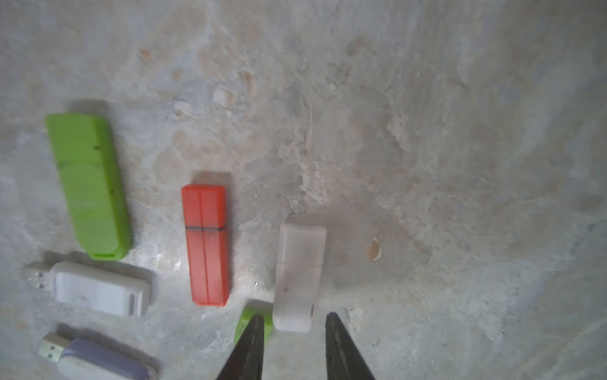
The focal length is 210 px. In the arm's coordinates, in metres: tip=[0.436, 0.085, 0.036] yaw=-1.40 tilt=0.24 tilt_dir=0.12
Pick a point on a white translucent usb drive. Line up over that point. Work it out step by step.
White translucent usb drive: pixel (298, 276)
Spot straight below the gripper: (295, 305)
Offset right in the picture ≈ 0.002 m
Offset up in the picture ≈ 0.015 m
Picture right, in the arm's axes = (cos(yaw), sin(yaw)) = (cos(-1.40), sin(-1.40)) = (0.170, -0.985)
Picture up, in the arm's axes = (-sin(yaw), cos(yaw)) = (0.985, 0.170)
Move = offset right × picture right + offset up × picture up = 0.002 × (0.170, -0.985) + 0.015 × (0.985, 0.170) = (0.015, 0.001) m
Target = tip + move = (0.436, 0.085) + (0.015, 0.001) = (0.451, 0.086) m
Distance to move = √(0.015² + 0.001²) = 0.015 m
Lined up before the move (within 0.02 m)? 0.015 < 0.02, so yes
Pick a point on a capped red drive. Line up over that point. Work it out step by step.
Capped red drive: pixel (206, 244)
Spot straight below the gripper: (295, 305)
Offset right in the picture ≈ -0.040 m
Offset up in the picture ≈ 0.031 m
Picture right, in the arm's axes = (cos(yaw), sin(yaw)) = (cos(-1.40), sin(-1.40)) = (0.170, -0.985)
Picture up, in the arm's axes = (-sin(yaw), cos(yaw)) = (0.985, 0.170)
Move = offset right × picture right + offset up × picture up = -0.040 × (0.170, -0.985) + 0.031 × (0.985, 0.170) = (0.024, 0.045) m
Target = tip + move = (0.436, 0.085) + (0.024, 0.045) = (0.460, 0.130) m
Distance to move = √(0.024² + 0.045²) = 0.051 m
Lined up before the move (within 0.02 m)? 0.051 ≥ 0.02, so no
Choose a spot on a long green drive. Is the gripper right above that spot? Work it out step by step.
Long green drive: pixel (88, 184)
Spot straight below the gripper: (295, 305)
Offset right in the picture ≈ -0.087 m
Offset up in the picture ≈ 0.057 m
Picture right, in the arm's axes = (cos(yaw), sin(yaw)) = (cos(-1.40), sin(-1.40)) = (0.170, -0.985)
Picture up, in the arm's axes = (-sin(yaw), cos(yaw)) = (0.985, 0.170)
Move = offset right × picture right + offset up × picture up = -0.087 × (0.170, -0.985) + 0.057 × (0.985, 0.170) = (0.041, 0.095) m
Target = tip + move = (0.436, 0.085) + (0.041, 0.095) = (0.477, 0.180) m
Distance to move = √(0.041² + 0.095²) = 0.103 m
Lined up (within 0.02 m)? 0.103 ≥ 0.02, so no
